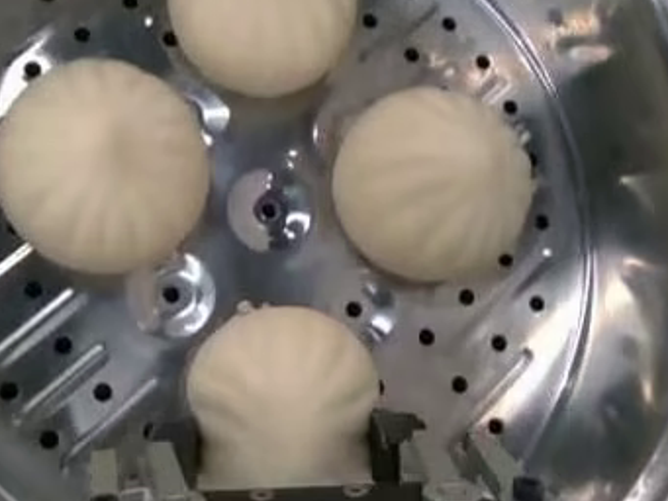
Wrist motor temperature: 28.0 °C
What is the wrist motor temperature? The wrist motor temperature is 28.0 °C.
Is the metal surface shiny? Yes, it is.
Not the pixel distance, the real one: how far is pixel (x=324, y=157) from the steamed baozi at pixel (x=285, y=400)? It's about 9.9 centimetres.
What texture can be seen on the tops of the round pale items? They have soft pleats that fan out from the top.
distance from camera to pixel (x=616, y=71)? Close to 25.8 centimetres.
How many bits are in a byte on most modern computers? Eight bits
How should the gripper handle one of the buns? Hold it gently around the sides so the soft dough isn't squashed or torn.
